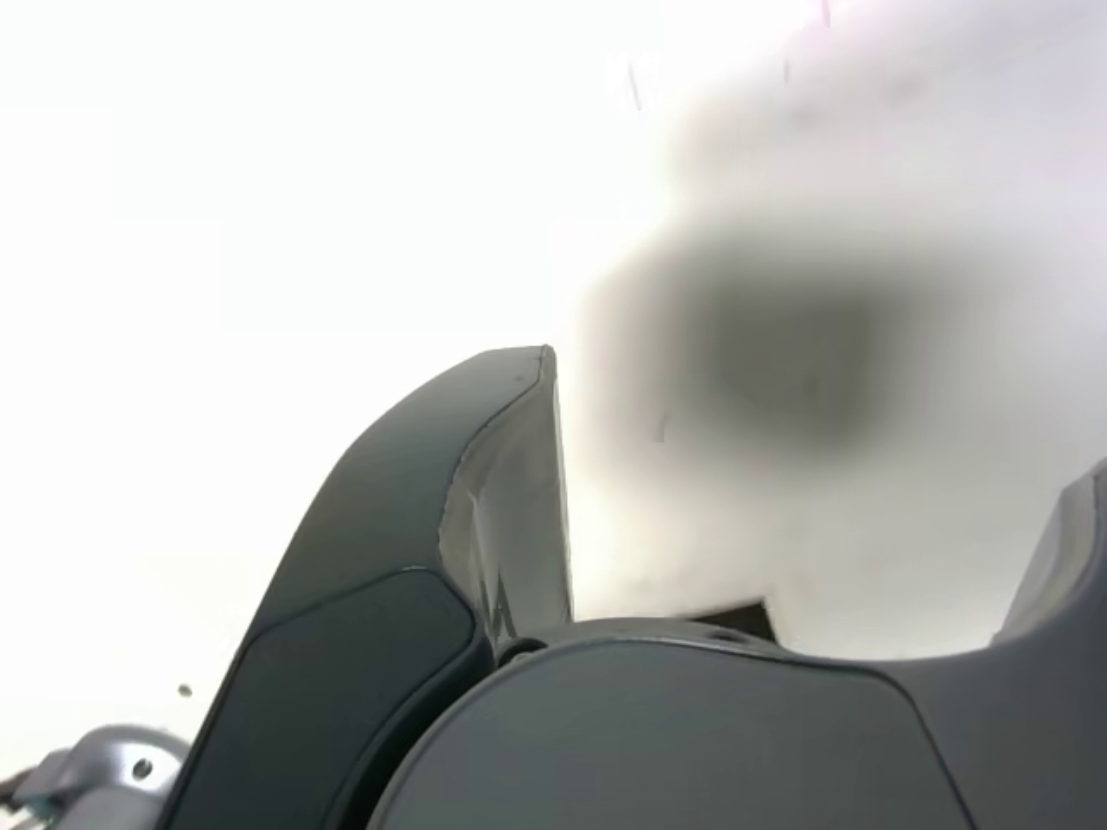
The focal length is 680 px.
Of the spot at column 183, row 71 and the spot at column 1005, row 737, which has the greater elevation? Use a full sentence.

Of the spot at column 183, row 71 and the spot at column 1005, row 737, the spot at column 1005, row 737 is higher.

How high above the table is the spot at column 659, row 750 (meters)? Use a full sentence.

Relative to the table, the height of the spot at column 659, row 750 is 0.214 meters.

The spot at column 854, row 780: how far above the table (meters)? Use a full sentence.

Measured up from the table, the spot at column 854, row 780 is at 0.215 meters.

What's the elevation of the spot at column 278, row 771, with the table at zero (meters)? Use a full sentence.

Relative to the table, the height of the spot at column 278, row 771 is 0.214 meters.

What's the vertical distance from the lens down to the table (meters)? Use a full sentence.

The lens's height over the table is 0.249 meters.

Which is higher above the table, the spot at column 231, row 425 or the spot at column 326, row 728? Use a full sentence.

Of the spot at column 231, row 425 and the spot at column 326, row 728, the spot at column 326, row 728 is higher.

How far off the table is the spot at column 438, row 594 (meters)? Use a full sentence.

Measured up from the table, the spot at column 438, row 594 is at 0.197 meters.

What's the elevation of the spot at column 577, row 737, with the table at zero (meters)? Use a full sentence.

The spot at column 577, row 737 is 0.213 meters above the table.

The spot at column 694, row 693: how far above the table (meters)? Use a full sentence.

The spot at column 694, row 693 is 0.209 meters above the table.

